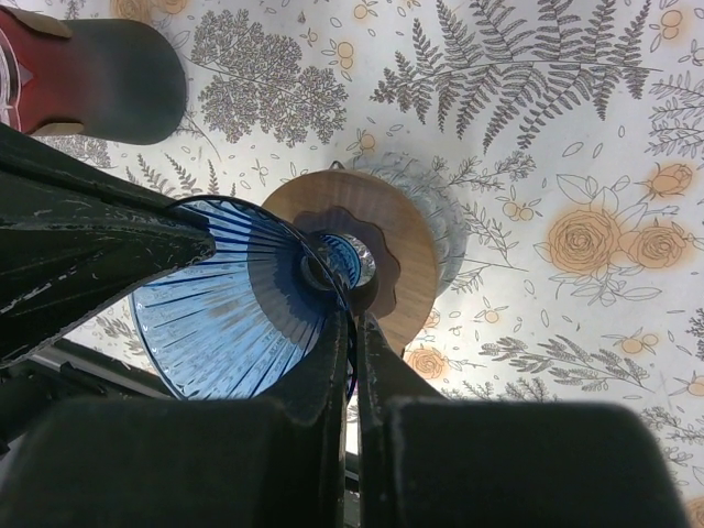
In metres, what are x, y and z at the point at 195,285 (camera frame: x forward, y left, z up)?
(0.180, 0.067, -0.007)

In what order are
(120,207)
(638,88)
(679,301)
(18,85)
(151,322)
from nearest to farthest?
1. (120,207)
2. (151,322)
3. (18,85)
4. (638,88)
5. (679,301)

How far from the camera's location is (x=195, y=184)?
13.98 inches

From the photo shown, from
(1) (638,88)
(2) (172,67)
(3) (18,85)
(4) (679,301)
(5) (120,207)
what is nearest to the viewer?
(5) (120,207)

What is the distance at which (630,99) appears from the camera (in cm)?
23.8

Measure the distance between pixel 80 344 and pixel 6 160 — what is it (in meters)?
0.44

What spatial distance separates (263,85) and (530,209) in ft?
0.67

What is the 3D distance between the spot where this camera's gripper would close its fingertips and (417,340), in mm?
191

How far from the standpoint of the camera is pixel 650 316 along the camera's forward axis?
269 mm

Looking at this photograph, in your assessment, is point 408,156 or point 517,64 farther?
point 408,156

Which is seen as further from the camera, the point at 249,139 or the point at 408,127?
the point at 249,139

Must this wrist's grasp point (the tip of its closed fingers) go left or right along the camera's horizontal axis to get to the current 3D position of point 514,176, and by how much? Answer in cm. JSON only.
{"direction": "right", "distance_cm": 10.1}

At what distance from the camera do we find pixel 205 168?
0.35 metres

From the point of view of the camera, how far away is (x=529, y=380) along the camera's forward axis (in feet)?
1.02

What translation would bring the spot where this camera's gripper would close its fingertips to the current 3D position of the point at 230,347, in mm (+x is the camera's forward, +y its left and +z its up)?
(39, 53, -15)

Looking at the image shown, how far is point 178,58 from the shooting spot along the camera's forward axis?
0.32m

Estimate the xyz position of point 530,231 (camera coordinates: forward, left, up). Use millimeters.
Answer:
(278, -113, 24)

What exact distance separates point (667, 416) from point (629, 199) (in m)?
0.15

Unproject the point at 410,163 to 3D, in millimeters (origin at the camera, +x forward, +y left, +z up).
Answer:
(290, -37, 71)

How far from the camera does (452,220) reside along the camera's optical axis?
0.29m

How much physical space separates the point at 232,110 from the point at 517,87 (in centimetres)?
20.1

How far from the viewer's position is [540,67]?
248 millimetres

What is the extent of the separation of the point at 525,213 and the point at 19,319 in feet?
0.86

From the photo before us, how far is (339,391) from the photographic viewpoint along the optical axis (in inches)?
3.27

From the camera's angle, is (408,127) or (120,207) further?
(408,127)

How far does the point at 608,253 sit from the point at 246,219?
0.22 meters

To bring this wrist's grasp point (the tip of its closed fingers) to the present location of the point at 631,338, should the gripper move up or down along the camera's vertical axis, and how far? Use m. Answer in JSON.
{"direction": "down", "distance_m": 0.026}
